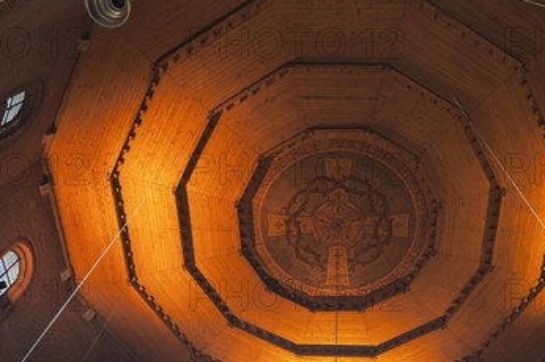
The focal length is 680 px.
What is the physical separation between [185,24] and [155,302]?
638cm

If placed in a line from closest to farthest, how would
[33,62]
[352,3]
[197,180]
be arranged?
[33,62]
[352,3]
[197,180]

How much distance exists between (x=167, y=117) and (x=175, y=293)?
170 inches

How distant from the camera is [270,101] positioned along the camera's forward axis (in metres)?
15.0

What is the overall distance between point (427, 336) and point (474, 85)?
6277mm

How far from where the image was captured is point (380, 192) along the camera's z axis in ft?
55.4

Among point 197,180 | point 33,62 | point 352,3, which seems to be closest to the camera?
point 33,62

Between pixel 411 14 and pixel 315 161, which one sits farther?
pixel 315 161

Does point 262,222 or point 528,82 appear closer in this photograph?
point 528,82

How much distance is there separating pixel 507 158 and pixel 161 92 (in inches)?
285

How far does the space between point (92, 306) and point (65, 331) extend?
0.74 m

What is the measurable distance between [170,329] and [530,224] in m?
8.44

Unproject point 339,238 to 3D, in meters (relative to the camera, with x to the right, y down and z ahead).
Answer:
(1.73, 1.49, 17.54)

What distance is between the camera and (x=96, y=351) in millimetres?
15400

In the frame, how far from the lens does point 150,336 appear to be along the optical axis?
1597 centimetres

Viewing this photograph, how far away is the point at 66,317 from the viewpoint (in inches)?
573

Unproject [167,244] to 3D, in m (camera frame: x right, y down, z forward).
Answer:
(-2.35, 1.45, 15.74)

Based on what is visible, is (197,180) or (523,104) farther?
(197,180)

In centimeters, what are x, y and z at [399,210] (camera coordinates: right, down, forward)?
(317, 73, 1684)

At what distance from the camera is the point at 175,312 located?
52.9 ft

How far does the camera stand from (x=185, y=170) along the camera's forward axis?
15258 mm

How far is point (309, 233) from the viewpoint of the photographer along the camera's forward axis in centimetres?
1755

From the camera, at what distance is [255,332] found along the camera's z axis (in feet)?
54.7
